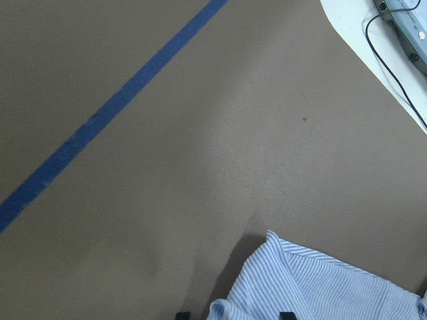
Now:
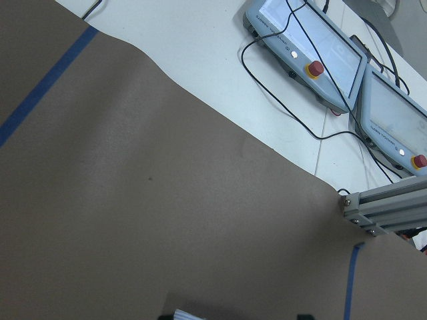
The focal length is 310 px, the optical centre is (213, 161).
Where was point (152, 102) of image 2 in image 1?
[311, 41]
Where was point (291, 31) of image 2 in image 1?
[421, 10]
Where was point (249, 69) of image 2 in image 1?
[372, 43]
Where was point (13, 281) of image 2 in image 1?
[182, 185]
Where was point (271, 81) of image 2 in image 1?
[391, 59]
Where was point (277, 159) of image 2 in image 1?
[419, 133]
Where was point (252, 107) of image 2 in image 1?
hidden
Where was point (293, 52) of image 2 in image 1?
[421, 32]
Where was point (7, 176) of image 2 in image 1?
[184, 80]
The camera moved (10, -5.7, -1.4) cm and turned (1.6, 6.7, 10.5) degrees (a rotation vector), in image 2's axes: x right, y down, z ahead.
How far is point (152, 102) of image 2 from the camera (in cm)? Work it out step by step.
In image 1: (311, 41)
Lens distortion: small
Without the rotation = (311, 41) rotated by (-1.6, -6.7, -10.5) degrees = (250, 42)
Disparity in x = 250 - 152 = 98 px
Pixels from centre = 250 - 213 = 37 px
Depth = (focal length * move right - pixels from centre * move ahead) / disparity = (310 * 10 - 37 * (-1.4)) / 98 = (3100 - (-51.8)) / 98 = 3151.8 / 98 = 32.2 cm
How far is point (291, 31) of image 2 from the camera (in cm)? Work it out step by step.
In image 1: (421, 10)
Lens distortion: small
Without the rotation = (421, 10) rotated by (-1.6, -6.7, -10.5) degrees = (343, 0)
Disparity in x = 343 - 291 = 52 px
Pixels from centre = 343 - 213 = 130 px
Depth = (focal length * move right - pixels from centre * move ahead) / disparity = (310 * 10 - 130 * (-1.4)) / 52 = (3100 - (-182)) / 52 = 3282 / 52 = 63.1 cm
